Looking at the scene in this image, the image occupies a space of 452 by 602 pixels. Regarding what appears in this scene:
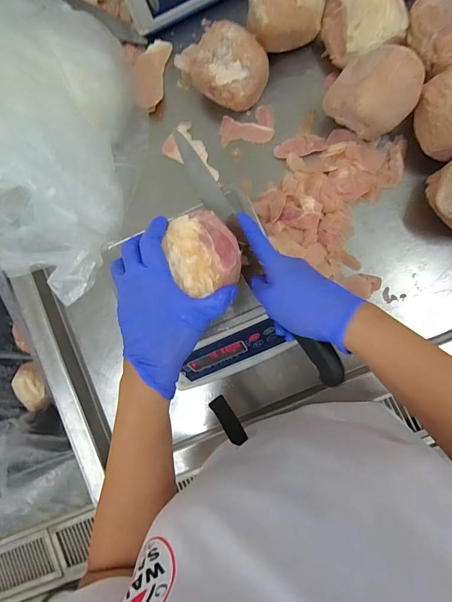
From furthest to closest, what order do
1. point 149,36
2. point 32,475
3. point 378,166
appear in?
point 32,475 → point 149,36 → point 378,166

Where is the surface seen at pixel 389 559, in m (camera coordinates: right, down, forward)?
(0.085, 0.135, 0.178)

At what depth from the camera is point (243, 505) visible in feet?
0.794

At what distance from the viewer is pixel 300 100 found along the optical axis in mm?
590

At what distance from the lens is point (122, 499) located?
31.3 cm

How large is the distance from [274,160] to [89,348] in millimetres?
466

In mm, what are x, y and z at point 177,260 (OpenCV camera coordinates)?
(-47, -39, 332)

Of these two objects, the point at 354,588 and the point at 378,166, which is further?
the point at 378,166

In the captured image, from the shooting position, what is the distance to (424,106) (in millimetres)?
493

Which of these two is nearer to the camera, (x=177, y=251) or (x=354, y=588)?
(x=354, y=588)

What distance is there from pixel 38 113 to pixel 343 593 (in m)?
0.521

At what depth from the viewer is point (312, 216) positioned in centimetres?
53.2

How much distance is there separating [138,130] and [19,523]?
175.6 centimetres

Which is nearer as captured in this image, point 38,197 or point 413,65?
point 38,197

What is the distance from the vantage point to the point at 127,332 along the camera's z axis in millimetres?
316

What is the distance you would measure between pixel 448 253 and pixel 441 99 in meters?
0.221

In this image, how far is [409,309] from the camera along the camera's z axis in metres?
0.535

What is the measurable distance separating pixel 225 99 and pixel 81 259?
342 mm

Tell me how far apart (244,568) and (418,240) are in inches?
20.53

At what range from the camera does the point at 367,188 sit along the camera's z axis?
0.546 metres

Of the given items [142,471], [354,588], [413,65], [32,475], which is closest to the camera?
[354,588]

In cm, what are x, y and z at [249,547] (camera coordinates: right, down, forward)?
(1.5, 15.0, 20.7)

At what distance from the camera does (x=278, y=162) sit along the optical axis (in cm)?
59.0
